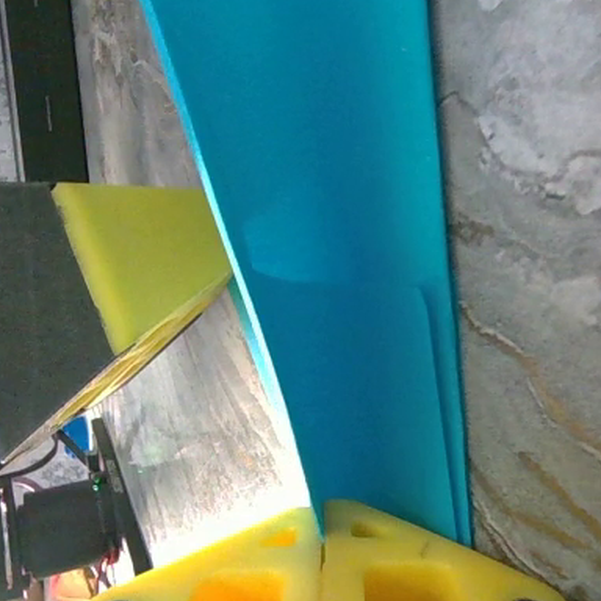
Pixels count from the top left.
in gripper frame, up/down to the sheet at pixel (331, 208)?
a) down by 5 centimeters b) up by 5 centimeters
b) up by 5 centimeters
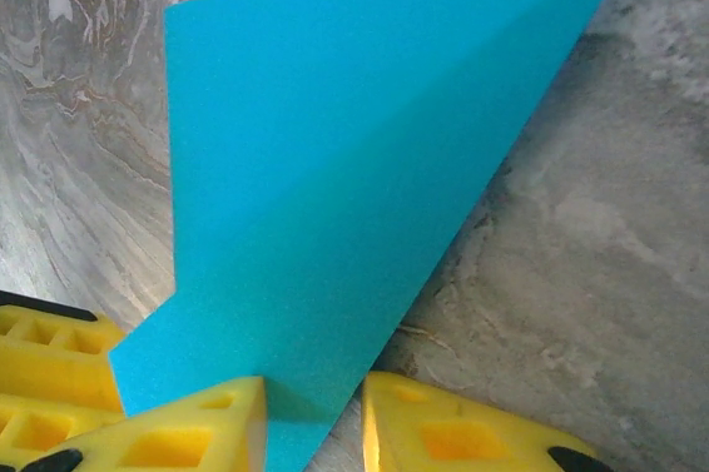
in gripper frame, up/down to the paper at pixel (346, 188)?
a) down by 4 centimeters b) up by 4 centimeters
b) up by 4 centimeters
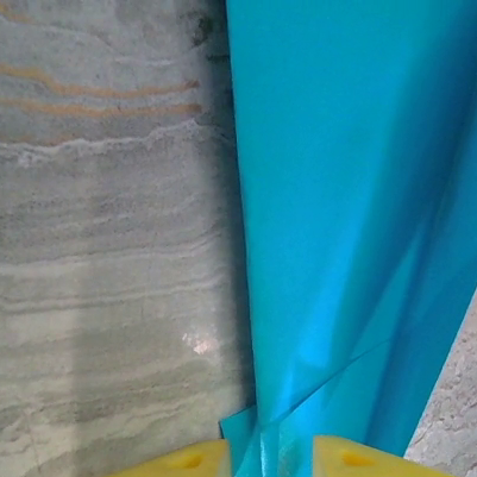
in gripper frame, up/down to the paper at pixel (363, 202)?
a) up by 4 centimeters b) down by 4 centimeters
a) up by 4 centimeters
